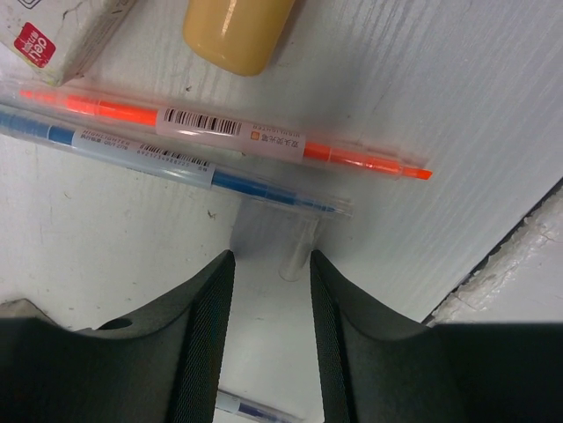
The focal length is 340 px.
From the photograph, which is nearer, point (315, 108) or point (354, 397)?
point (354, 397)

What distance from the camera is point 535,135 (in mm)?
111

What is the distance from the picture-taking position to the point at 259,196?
0.411ft

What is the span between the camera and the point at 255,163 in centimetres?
12.4

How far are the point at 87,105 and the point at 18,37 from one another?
24 millimetres

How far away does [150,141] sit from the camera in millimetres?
120

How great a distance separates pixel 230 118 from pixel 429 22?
6.5 cm

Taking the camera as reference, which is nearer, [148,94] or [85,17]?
[85,17]

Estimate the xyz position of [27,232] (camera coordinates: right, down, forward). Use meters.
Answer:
(-0.116, 0.008, 0.151)

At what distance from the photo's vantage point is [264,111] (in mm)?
112

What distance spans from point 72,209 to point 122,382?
11.4 centimetres

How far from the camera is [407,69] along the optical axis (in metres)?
0.102

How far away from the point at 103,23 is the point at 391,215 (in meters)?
0.111

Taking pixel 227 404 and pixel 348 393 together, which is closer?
pixel 348 393

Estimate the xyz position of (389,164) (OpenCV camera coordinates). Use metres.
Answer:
(0.035, -0.017, 0.116)

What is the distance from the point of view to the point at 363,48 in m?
0.099

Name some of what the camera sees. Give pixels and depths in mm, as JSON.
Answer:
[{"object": "orange pen", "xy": [219, 132], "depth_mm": 110}, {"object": "red label", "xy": [48, 44], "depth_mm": 89}, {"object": "yellow marker", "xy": [237, 31], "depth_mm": 83}, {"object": "blue pen", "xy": [157, 157], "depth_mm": 118}]

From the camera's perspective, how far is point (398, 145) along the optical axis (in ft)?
0.382
